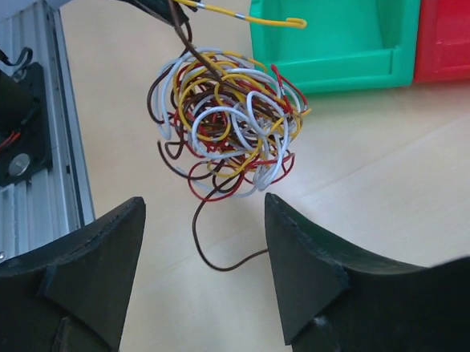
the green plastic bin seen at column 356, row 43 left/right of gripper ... right
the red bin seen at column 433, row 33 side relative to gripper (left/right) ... right
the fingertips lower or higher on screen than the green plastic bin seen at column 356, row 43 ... lower
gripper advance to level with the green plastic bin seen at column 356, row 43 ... 7.8 inches
